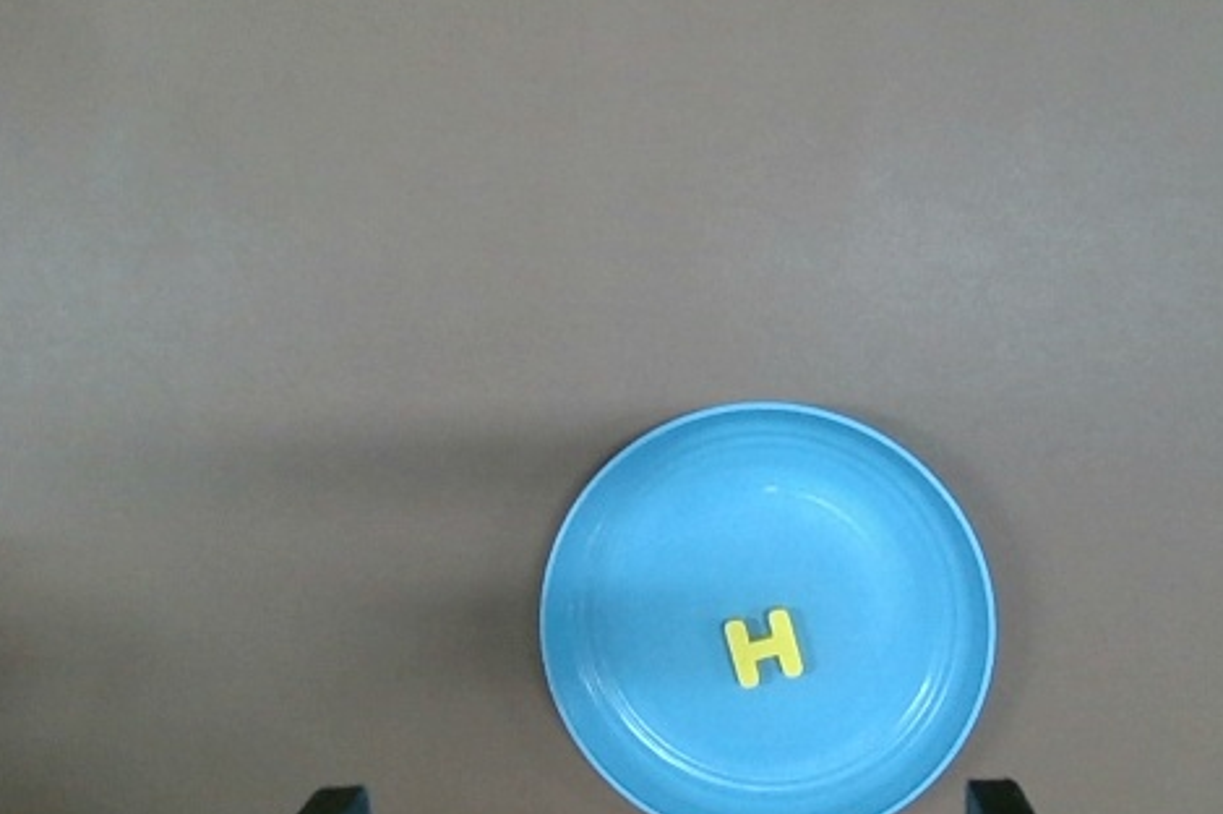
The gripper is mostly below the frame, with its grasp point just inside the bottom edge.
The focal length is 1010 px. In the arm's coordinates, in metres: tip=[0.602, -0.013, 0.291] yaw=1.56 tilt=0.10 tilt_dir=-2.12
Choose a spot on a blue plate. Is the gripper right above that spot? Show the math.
Blue plate: at (770, 593)
Going straight down, the gripper lands at: (765, 522)
Error right in the picture ~ 0.001 m
Error up in the picture ~ -0.032 m
Picture right, in the arm's axes = (cos(yaw), sin(yaw)) = (cos(1.56), sin(1.56)) = (0.011, 1.000)
Picture up, in the arm's axes = (-sin(yaw), cos(yaw)) = (-1.000, 0.011)
Move = error right * picture right + error up * picture up = 0.001 * (0.011, 1.000) + (-0.032) * (-1.000, 0.011) = (0.032, 0.001) m
Goal = tip + move = (0.602, -0.013) + (0.032, 0.001) = (0.634, -0.012) m
Distance to move = sqrt(0.032**2 + 0.001**2) = 0.032 m
Lined up (within 0.02 m)? 0.032 >= 0.02, so no
